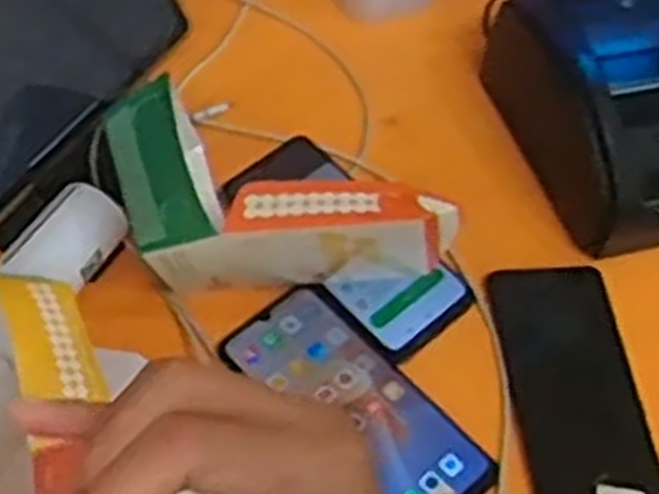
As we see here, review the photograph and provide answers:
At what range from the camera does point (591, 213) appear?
69.8cm

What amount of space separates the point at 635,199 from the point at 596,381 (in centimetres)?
12.1

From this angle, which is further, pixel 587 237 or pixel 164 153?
pixel 587 237

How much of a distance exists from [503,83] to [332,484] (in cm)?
56.2

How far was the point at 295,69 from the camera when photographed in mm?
802

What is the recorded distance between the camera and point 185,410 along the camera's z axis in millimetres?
262

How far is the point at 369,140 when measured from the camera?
0.78m

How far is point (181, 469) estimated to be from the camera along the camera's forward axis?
0.26 m

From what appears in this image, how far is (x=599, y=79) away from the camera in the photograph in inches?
27.49

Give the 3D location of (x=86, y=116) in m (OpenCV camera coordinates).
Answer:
(-0.151, -0.081, 0.672)

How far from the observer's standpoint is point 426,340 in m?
0.67

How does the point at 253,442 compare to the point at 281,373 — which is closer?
the point at 253,442

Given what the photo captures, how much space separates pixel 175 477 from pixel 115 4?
0.50 meters

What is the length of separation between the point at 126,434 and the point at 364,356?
40.8 centimetres

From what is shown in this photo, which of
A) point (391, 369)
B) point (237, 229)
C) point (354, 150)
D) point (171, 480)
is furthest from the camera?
point (354, 150)

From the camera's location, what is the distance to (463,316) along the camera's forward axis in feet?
2.22

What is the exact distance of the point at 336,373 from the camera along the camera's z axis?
0.65m

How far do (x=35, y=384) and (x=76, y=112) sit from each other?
0.752 ft

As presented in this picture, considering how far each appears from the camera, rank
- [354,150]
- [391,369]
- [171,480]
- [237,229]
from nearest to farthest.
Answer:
[171,480] < [237,229] < [391,369] < [354,150]

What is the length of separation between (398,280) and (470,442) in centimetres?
10.9

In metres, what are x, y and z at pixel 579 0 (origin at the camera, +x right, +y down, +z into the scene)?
(0.163, -0.161, 0.718)

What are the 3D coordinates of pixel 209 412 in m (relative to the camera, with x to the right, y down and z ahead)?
(-0.029, 0.040, 0.263)

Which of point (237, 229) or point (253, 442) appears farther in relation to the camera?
point (237, 229)
